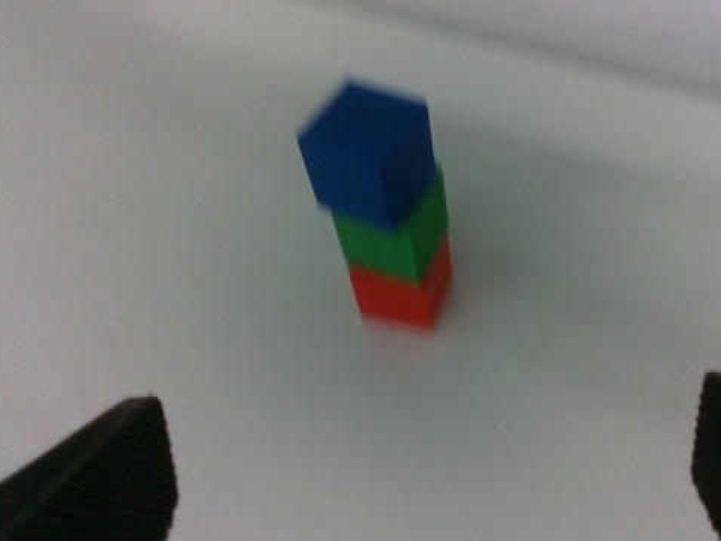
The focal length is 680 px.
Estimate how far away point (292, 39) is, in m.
0.662
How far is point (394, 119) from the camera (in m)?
0.346
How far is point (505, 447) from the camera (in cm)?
39.0
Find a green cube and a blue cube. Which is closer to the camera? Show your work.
Green cube: pixel (391, 253), depth ≈ 39.0 cm
Blue cube: pixel (365, 140), depth ≈ 33.9 cm
Comparison: 33.9 < 39.0
Closer to the camera: blue cube
